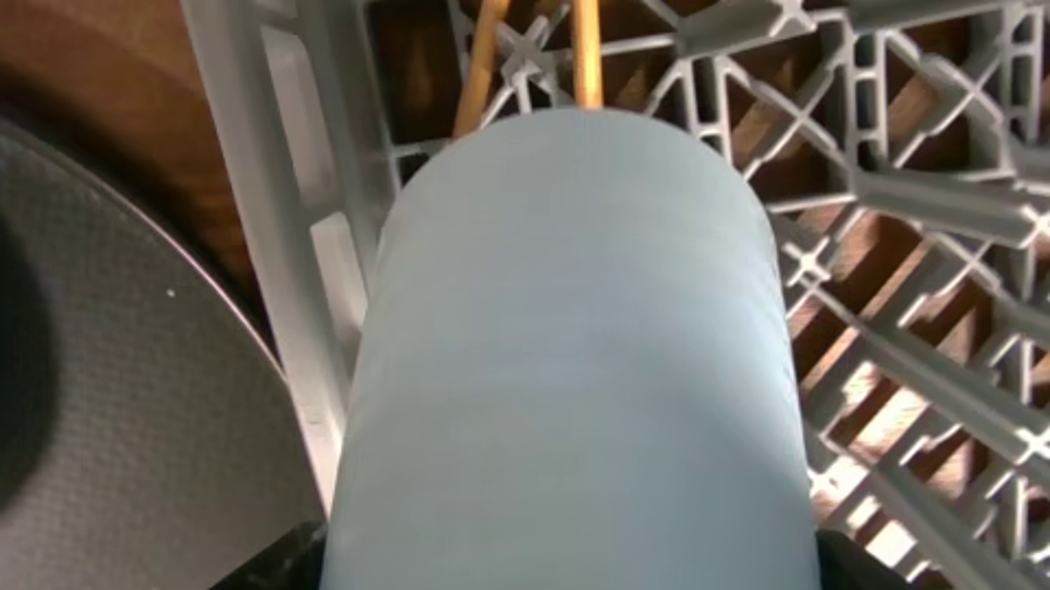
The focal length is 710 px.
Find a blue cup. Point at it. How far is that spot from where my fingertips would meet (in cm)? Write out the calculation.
Where the fingertips would meet: pixel (565, 564), depth ≈ 9.5 cm
Blue cup: pixel (574, 416), depth ≈ 7.5 cm
Ahead = object depth − fingertip depth = 7.5 − 9.5 = -2.0 cm
Right of the fingertips ≈ 0.1 cm
Down from the fingertips ≈ -2.3 cm
Distance = √(ahead² + right² + down²) = √((-2.0)² + 0.1² + (-2.3)²) = 3.0 cm
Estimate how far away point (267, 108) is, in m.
0.133
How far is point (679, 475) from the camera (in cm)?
7.4
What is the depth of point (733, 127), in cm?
22.4
